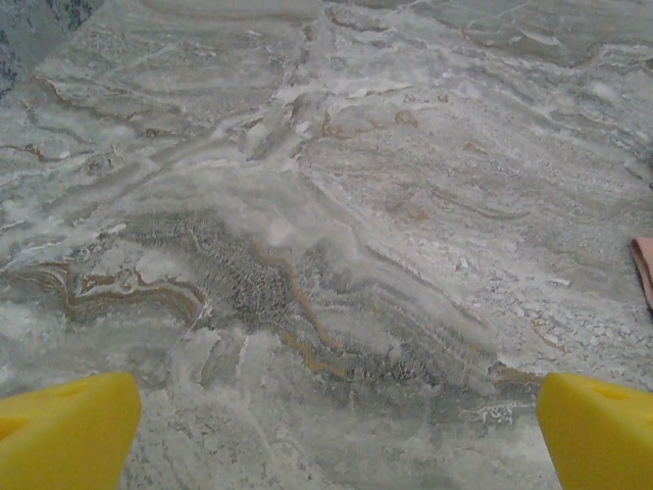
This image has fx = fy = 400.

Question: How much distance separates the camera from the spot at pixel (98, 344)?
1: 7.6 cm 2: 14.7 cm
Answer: 2: 14.7 cm

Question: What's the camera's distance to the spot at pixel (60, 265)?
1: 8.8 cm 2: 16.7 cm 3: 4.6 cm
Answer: 2: 16.7 cm

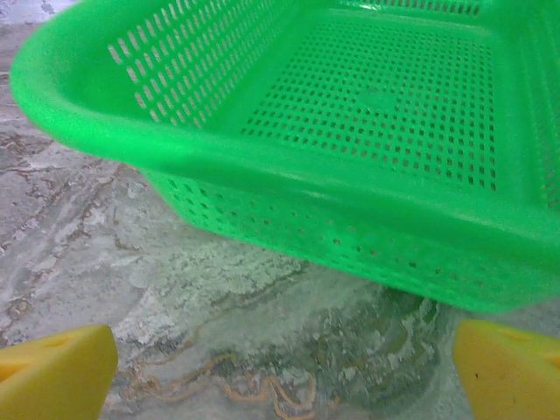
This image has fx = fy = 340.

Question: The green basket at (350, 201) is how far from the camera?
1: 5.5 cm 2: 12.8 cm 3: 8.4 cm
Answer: 3: 8.4 cm

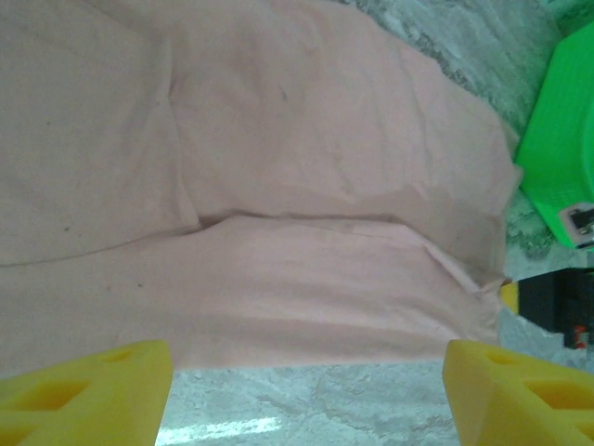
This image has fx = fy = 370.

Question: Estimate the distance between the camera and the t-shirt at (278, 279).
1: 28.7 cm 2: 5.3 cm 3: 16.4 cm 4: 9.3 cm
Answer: 1: 28.7 cm

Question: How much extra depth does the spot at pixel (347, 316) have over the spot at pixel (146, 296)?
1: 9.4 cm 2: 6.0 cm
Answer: 1: 9.4 cm

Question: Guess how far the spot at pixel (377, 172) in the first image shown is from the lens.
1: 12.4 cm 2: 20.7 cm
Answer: 2: 20.7 cm

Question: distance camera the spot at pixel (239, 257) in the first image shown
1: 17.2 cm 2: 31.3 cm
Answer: 1: 17.2 cm

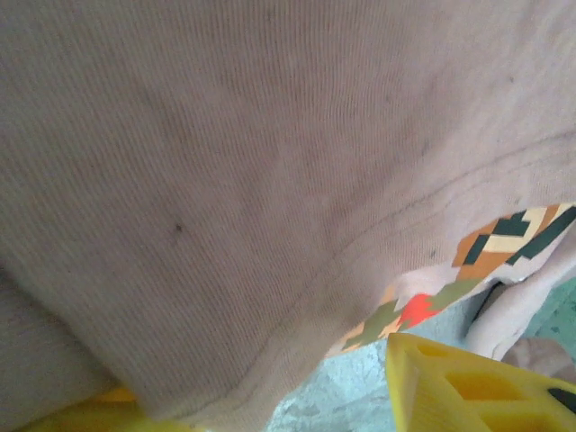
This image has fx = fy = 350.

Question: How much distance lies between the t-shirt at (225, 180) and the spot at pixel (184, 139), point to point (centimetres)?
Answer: 1.1 cm

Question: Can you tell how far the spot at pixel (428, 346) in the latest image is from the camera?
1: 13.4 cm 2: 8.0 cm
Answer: 2: 8.0 cm

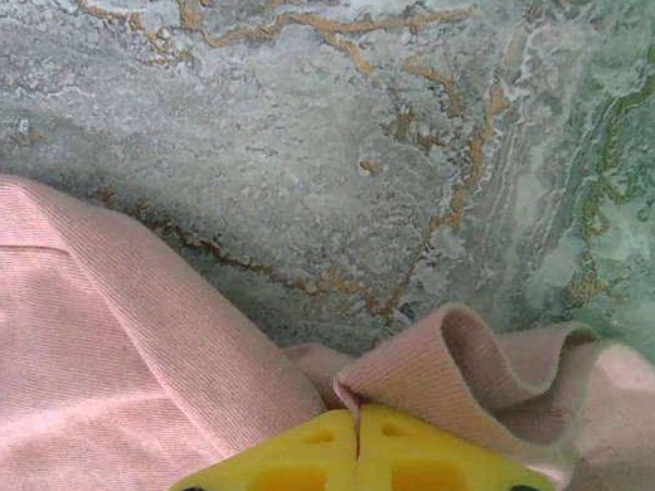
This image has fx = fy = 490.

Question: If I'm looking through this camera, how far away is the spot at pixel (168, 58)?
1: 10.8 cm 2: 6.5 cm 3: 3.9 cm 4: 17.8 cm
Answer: 1: 10.8 cm

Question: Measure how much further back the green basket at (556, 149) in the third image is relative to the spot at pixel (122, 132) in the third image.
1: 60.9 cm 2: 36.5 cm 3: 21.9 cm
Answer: 3: 21.9 cm

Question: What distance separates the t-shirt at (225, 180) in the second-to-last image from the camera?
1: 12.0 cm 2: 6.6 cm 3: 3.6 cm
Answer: 2: 6.6 cm

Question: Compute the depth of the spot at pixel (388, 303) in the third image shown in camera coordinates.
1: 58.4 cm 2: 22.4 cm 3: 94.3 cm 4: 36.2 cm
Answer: 4: 36.2 cm

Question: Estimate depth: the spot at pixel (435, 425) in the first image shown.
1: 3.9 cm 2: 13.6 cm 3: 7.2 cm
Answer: 2: 13.6 cm

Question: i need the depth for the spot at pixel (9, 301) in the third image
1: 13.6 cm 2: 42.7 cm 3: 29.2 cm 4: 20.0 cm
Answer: 4: 20.0 cm

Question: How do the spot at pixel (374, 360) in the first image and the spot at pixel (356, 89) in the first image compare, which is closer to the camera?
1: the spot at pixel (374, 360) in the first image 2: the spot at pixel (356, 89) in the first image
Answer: 1: the spot at pixel (374, 360) in the first image

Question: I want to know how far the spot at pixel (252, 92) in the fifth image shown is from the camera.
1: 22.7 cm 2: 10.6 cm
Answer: 2: 10.6 cm

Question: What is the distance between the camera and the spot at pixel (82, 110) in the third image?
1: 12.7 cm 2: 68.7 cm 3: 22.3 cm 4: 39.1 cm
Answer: 3: 22.3 cm

